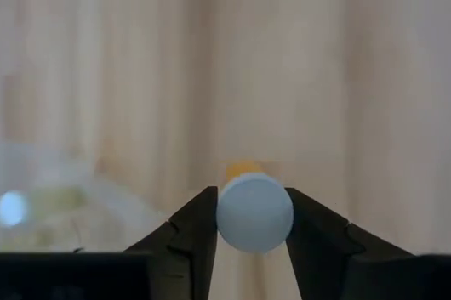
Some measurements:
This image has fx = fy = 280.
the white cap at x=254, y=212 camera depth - 8.9 cm
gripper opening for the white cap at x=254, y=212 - 2.5 cm
